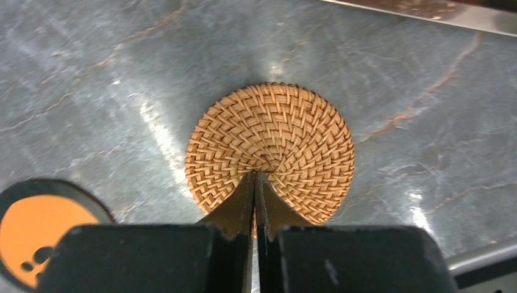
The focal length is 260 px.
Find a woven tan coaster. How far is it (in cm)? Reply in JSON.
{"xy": [286, 128], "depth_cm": 14.4}
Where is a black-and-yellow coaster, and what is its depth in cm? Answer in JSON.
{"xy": [36, 232], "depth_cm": 16.2}
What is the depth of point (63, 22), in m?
0.129
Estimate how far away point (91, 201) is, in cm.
15.8
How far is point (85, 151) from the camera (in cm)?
15.0
